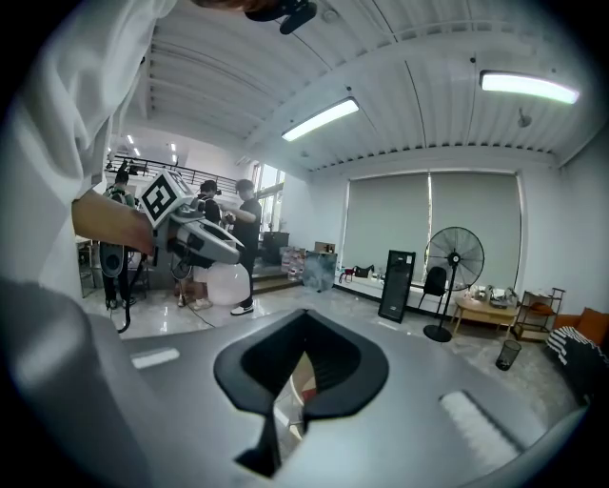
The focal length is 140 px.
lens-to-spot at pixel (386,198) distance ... 2.63 m
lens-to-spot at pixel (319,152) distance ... 2.79 m
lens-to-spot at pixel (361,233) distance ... 3.00 m
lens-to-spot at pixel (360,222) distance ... 3.01 m
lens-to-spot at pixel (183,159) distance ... 5.56 m
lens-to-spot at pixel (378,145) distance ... 2.18 m
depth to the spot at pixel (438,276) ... 1.77 m
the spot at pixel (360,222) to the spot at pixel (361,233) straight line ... 0.23 m
